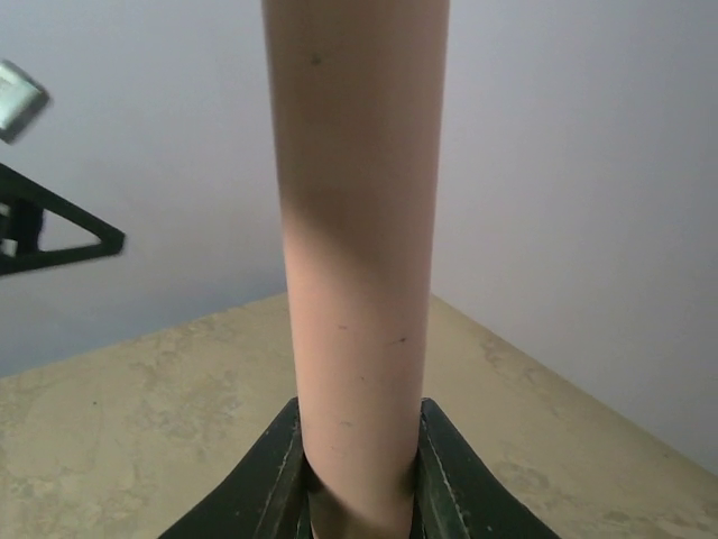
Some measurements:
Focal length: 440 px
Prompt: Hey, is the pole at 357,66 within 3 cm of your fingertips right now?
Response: nope

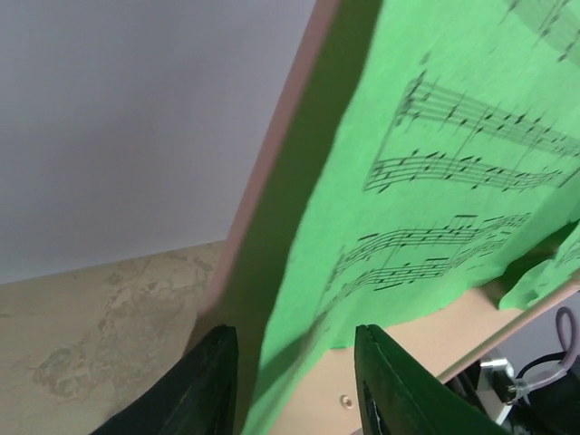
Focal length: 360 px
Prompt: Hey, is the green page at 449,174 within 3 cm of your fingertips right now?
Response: nope

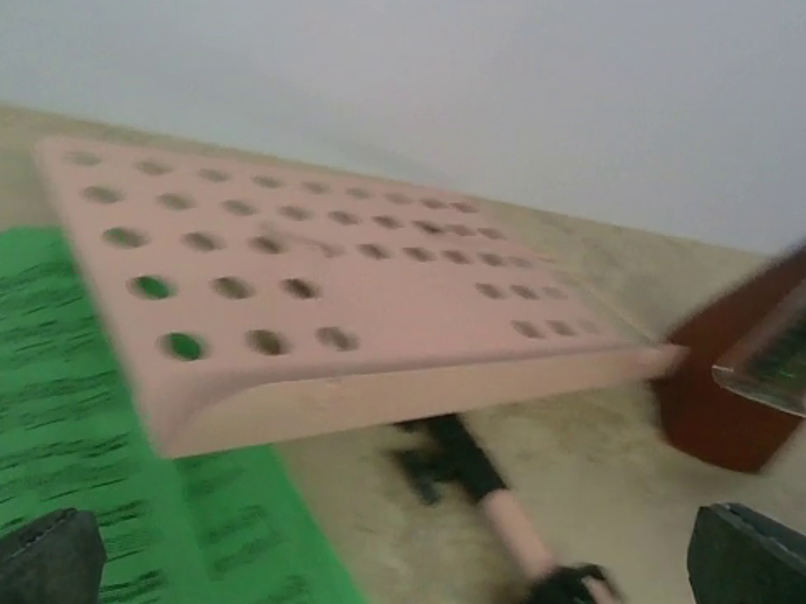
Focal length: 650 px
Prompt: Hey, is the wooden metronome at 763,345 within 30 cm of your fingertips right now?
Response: nope

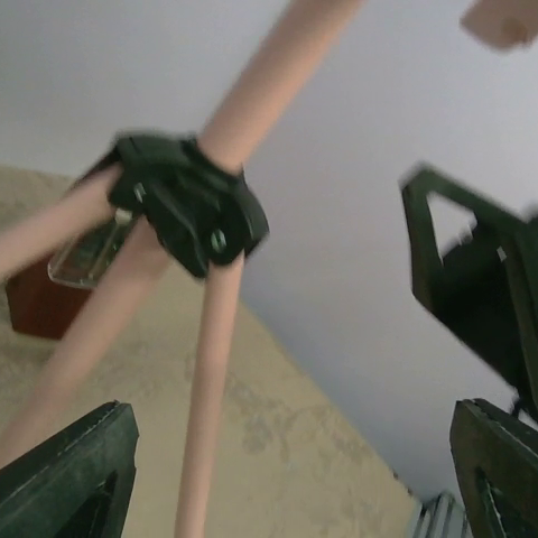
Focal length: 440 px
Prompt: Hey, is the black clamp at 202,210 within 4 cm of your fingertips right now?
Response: nope

